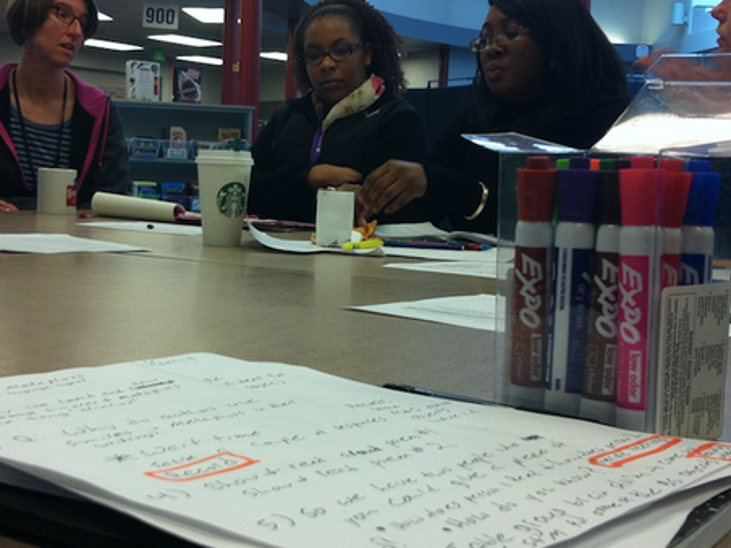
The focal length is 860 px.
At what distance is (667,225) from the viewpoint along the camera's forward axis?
444 mm

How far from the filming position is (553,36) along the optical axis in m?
2.27

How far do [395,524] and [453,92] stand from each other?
4534 mm

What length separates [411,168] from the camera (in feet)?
6.06

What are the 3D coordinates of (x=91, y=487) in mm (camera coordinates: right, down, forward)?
(-91, 71, 282)

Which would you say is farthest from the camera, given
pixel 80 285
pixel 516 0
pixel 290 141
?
pixel 290 141

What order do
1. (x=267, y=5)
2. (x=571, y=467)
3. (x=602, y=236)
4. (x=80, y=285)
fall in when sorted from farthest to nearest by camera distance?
(x=267, y=5), (x=80, y=285), (x=602, y=236), (x=571, y=467)

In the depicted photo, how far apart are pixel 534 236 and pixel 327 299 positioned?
44 cm

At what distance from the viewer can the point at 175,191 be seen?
4.57m

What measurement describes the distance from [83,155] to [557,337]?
2259mm

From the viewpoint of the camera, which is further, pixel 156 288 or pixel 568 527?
pixel 156 288

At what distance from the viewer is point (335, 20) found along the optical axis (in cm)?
264

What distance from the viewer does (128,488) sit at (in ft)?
0.92

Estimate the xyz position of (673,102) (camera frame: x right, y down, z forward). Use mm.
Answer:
(206, -116, 594)

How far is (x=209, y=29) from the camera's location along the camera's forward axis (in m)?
12.1

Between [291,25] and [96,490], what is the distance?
11.3 meters

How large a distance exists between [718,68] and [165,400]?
100 centimetres

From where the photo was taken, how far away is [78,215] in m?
2.00

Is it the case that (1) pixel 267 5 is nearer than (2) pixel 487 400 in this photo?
No

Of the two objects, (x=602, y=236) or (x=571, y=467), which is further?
(x=602, y=236)

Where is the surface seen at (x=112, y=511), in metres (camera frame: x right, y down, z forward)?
(-0.08, 0.08, 0.28)

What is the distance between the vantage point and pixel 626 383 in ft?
1.43

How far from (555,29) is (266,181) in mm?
889
